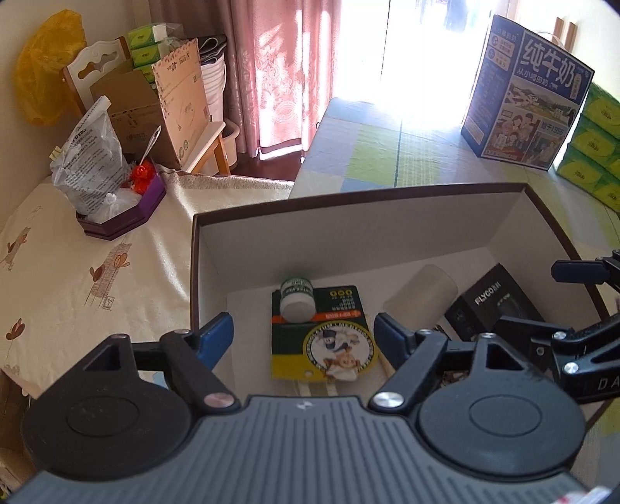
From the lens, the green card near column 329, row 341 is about 24.4 cm away.
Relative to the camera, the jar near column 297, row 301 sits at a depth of 24.8 cm.
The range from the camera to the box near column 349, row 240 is 26.1 cm.
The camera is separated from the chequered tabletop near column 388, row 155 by 44.5 cm.
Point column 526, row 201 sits 25.0 cm from the camera.
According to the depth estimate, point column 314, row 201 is 22.0 cm from the camera.
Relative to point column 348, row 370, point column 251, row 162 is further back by 141.9 cm.
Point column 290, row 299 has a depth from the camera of 25.1 cm.
